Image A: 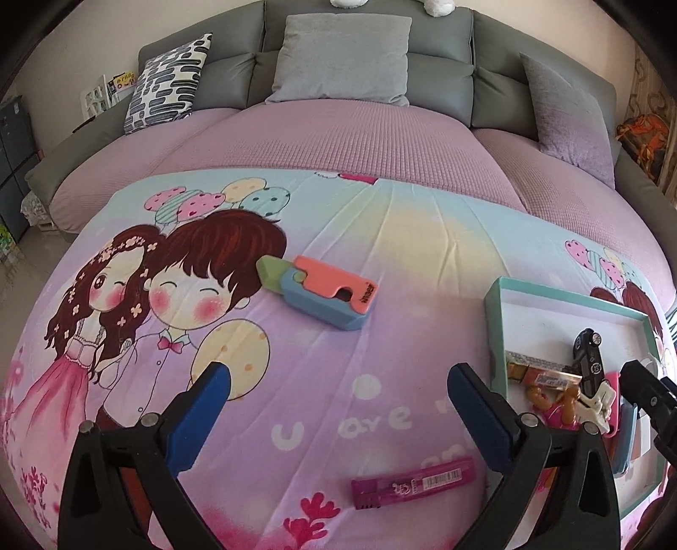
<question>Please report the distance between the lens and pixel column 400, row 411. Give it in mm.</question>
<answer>155</answer>
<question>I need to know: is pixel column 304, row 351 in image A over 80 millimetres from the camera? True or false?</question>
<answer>True.</answer>
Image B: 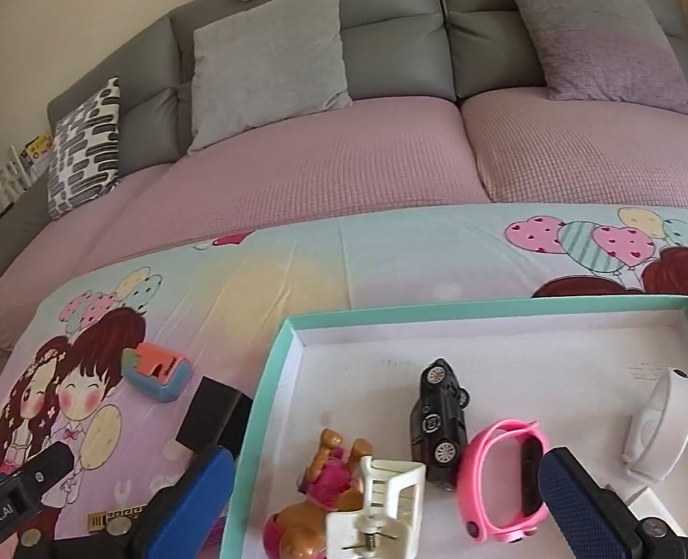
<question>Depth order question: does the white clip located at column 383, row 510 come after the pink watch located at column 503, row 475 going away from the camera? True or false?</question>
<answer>False.</answer>
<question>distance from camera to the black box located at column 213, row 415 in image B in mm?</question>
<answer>217</answer>
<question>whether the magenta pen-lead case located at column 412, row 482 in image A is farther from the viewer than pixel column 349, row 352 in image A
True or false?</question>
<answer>False.</answer>
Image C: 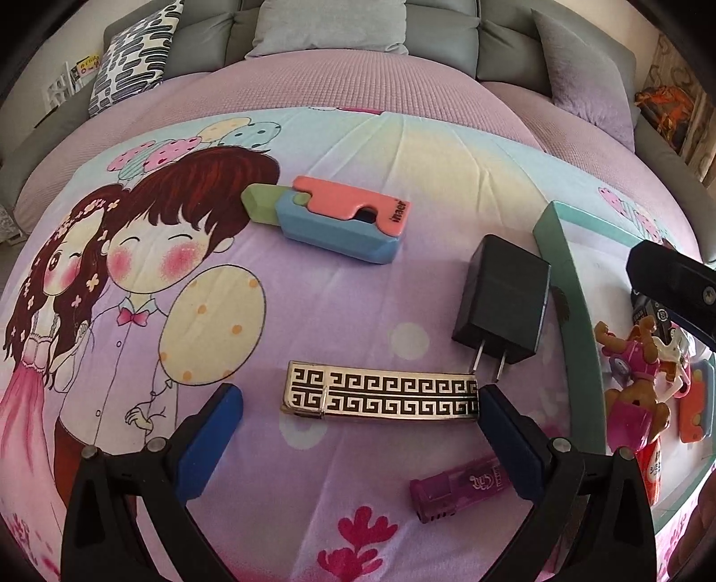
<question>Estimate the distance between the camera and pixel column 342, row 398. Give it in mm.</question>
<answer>102</answer>
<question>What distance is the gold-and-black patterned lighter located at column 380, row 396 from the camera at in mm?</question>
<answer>104</answer>
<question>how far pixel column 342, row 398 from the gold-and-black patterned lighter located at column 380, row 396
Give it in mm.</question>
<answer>15</answer>
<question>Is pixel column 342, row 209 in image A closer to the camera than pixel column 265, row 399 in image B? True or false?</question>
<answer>False.</answer>
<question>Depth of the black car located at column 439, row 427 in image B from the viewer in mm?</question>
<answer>163</answer>
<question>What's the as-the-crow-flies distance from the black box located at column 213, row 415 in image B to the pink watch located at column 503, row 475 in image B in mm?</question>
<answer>180</answer>
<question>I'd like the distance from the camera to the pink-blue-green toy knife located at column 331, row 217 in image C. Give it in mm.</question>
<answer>134</answer>
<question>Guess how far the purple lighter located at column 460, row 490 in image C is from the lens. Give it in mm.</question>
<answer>86</answer>
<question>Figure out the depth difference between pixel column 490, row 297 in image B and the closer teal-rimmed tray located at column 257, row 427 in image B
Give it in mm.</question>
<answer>55</answer>
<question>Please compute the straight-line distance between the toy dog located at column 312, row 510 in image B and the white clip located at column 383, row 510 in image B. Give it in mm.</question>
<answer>38</answer>
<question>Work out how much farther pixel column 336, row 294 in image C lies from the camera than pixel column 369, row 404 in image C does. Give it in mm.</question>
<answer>32</answer>
